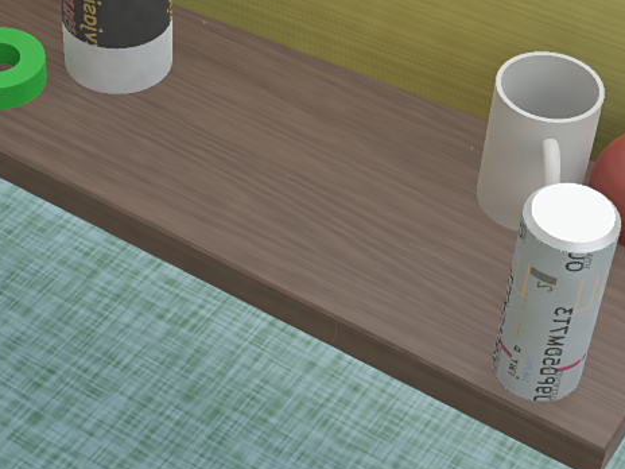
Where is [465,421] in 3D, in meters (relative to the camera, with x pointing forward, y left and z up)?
(1.726, -0.160, -0.195)

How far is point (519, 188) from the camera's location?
104.8cm

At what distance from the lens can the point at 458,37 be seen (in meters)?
1.112

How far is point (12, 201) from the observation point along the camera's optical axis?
1.916 metres

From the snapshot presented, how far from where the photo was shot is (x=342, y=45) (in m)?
1.166

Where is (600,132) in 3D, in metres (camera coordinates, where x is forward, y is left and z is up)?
(1.107, -0.192, 0.068)

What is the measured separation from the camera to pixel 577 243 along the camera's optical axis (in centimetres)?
87.9

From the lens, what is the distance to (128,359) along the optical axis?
1759 mm

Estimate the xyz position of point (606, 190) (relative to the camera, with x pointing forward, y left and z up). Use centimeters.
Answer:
(103.0, -18.3, 2.7)

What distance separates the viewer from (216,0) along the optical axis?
119.7 centimetres

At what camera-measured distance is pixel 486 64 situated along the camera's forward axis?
3.659ft

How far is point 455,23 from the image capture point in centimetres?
110.6
